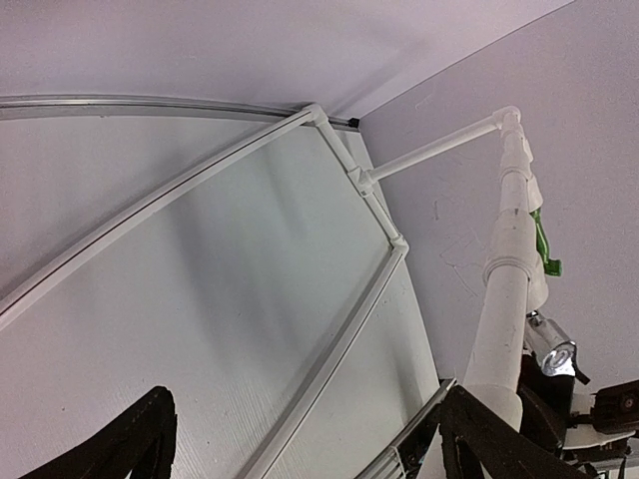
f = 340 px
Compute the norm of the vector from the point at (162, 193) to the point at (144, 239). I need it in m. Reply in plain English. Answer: Straight-line distance, the point at (162, 193) to the point at (144, 239): 0.068 metres.
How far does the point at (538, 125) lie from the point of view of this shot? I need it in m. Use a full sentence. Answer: From the lens, the point at (538, 125) is about 0.584 metres away.
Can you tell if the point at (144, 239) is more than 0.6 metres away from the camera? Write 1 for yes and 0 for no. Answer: 0
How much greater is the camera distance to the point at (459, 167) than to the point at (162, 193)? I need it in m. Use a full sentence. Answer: Along the depth axis, the point at (459, 167) lies beyond the point at (162, 193) by 0.291 metres.
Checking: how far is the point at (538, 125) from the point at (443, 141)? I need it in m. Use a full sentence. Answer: The point at (538, 125) and the point at (443, 141) sit about 0.242 metres from each other.
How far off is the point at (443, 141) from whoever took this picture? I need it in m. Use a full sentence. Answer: Measured from the camera, the point at (443, 141) is 0.584 metres away.
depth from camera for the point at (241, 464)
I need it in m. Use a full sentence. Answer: The photo places the point at (241, 464) at a depth of 0.398 metres.
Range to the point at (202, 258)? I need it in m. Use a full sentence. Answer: From where the picture was taken, the point at (202, 258) is about 0.460 metres away.
